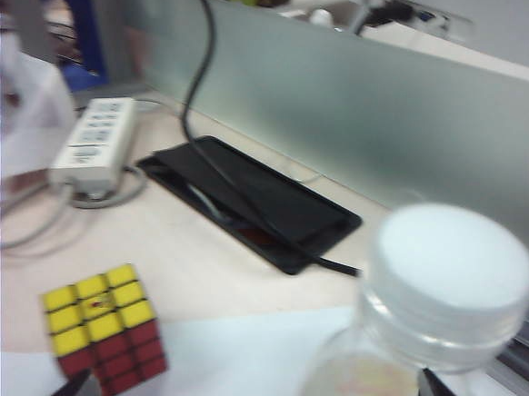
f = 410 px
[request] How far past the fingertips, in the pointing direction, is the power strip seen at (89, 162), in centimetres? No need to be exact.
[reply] Looks like 32 centimetres.
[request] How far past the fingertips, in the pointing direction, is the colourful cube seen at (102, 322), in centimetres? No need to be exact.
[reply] Looks like 12 centimetres.
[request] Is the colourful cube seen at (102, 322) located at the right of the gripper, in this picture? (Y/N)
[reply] N
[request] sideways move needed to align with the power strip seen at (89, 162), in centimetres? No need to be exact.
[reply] Estimate: 21 centimetres to the left.
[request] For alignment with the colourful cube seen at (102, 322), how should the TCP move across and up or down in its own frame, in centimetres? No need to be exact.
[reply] Move the gripper 11 centimetres to the left and 11 centimetres down.
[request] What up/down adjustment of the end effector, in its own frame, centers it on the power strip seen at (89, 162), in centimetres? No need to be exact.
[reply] For the arm to point straight at the power strip seen at (89, 162), its up/down shift in the end effector's frame is 10 centimetres down.
